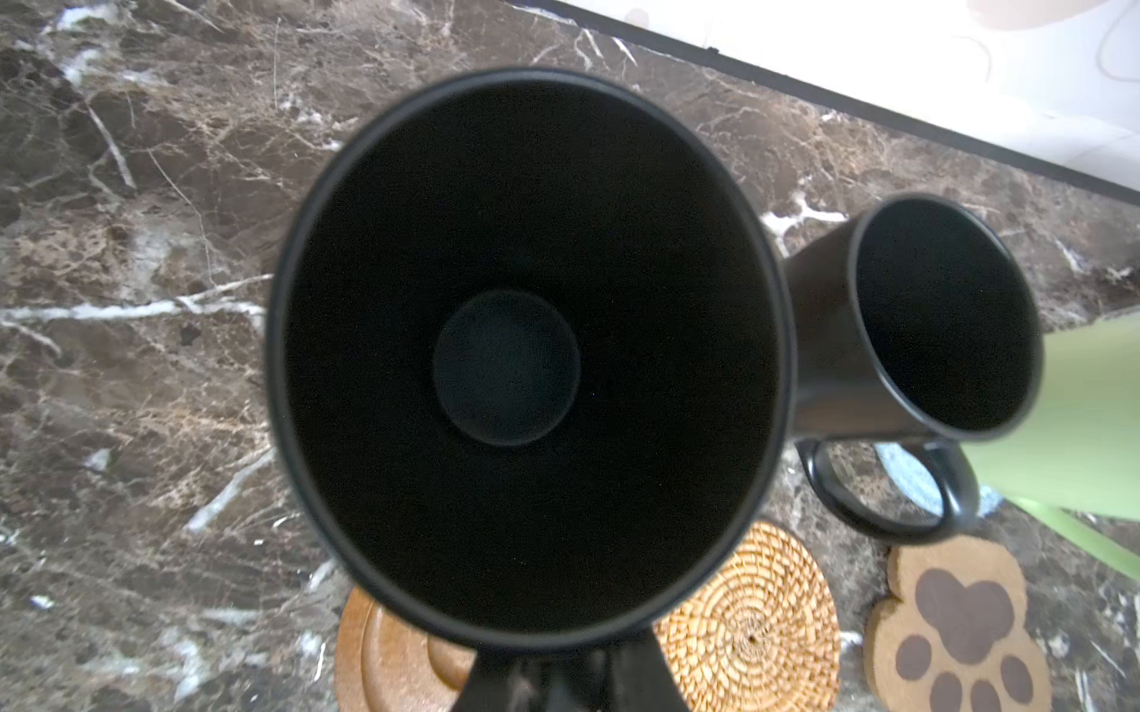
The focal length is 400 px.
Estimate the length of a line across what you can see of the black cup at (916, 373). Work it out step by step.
Physical size ≈ 12.4 cm
Endpoints: (908, 195), (925, 542)
Size in the image = sqrt((925 - 908)^2 + (542 - 195)^2) = 347 px
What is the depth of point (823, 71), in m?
0.304
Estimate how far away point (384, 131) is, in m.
0.065
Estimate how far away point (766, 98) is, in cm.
27.1
